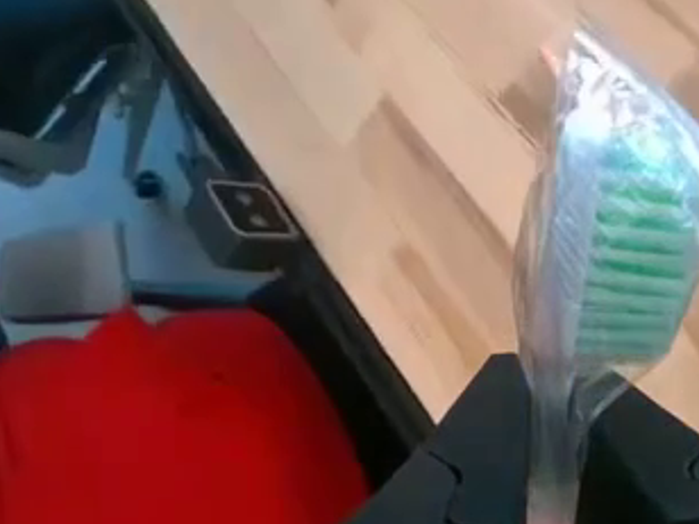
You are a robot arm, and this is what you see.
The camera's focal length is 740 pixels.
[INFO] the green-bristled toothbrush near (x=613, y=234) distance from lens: 80 millimetres
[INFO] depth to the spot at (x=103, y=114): 1493 millimetres
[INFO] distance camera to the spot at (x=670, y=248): 80 millimetres
